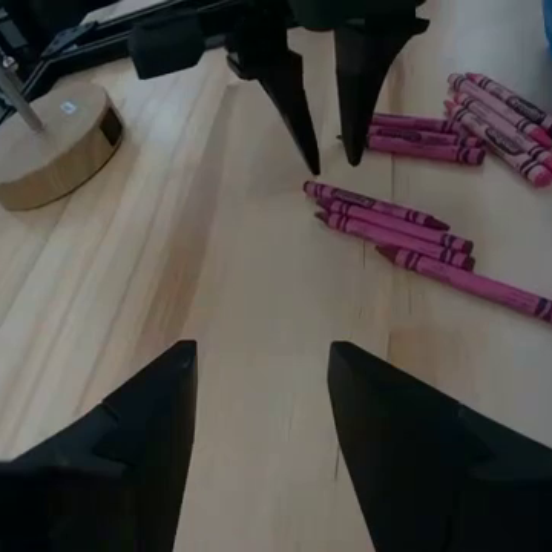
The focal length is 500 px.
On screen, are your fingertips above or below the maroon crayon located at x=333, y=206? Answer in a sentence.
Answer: The fingertips appear below the maroon crayon located at x=333, y=206 in the photo.
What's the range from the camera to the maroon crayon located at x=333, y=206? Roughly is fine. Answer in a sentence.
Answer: The depth at the maroon crayon located at x=333, y=206 is 11 in.
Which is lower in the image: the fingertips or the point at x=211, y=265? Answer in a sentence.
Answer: The fingertips are lower in the image.
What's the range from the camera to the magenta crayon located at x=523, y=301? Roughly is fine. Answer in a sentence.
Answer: The depth at the magenta crayon located at x=523, y=301 is 8 in.
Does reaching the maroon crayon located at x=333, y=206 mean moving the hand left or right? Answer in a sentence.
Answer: From the hand's current position, the maroon crayon located at x=333, y=206 is to the right.
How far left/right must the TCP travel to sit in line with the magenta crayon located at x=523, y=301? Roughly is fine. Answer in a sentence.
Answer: Lining my fingers up with the magenta crayon located at x=523, y=301 takes a sideways move of 5 in to the right.
